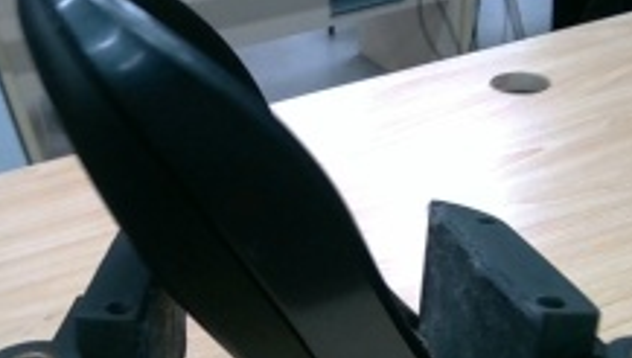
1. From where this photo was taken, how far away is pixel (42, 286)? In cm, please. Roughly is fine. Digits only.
38
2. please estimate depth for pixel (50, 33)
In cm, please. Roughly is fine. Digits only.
6
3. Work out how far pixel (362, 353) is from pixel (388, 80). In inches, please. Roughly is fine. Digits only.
22
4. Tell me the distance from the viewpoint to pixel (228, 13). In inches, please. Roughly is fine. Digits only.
63
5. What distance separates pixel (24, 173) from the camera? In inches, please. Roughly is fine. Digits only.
20
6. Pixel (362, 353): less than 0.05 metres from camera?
No.
